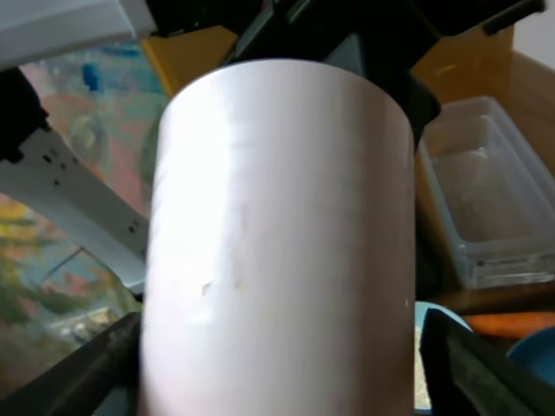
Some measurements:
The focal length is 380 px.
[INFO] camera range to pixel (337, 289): 0.066 m
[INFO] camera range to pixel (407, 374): 0.074 m
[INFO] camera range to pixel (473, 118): 0.626 m
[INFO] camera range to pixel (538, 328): 0.390 m
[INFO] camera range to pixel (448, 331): 0.079 m
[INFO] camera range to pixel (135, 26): 0.229 m
